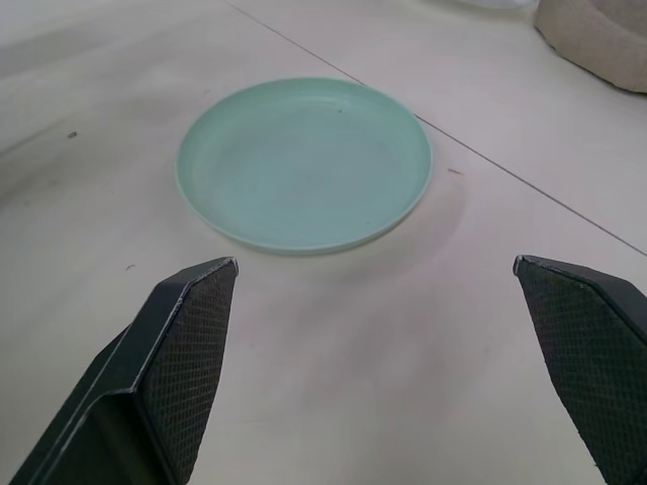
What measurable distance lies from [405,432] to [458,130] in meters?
0.268

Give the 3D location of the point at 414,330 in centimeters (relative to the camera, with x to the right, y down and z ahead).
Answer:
(5.8, 5.3, 23.7)

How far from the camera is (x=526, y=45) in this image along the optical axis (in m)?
0.443

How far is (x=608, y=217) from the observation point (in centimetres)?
29.8

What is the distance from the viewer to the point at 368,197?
300 mm

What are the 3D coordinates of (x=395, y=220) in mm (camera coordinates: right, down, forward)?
(53, -15, 273)

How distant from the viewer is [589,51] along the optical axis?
0.408 meters

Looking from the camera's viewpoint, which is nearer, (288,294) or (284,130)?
(288,294)

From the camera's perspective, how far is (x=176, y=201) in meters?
0.308

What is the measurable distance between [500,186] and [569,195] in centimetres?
5.3

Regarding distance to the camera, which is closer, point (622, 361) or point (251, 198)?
point (622, 361)

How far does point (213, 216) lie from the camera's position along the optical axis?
28.5cm

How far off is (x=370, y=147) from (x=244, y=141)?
0.107m

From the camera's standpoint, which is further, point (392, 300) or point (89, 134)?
point (89, 134)

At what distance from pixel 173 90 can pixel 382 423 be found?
360mm

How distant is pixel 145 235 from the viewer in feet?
0.935

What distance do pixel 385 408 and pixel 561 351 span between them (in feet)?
0.470

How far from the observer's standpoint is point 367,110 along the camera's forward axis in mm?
362

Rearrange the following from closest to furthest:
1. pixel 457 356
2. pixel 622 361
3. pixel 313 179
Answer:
1. pixel 622 361
2. pixel 457 356
3. pixel 313 179

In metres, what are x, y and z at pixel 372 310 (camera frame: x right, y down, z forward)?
(0.033, 0.042, 0.246)

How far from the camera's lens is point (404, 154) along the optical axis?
1.077ft

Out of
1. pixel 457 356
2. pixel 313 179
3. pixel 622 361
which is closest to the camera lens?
pixel 622 361

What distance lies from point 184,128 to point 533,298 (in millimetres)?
342
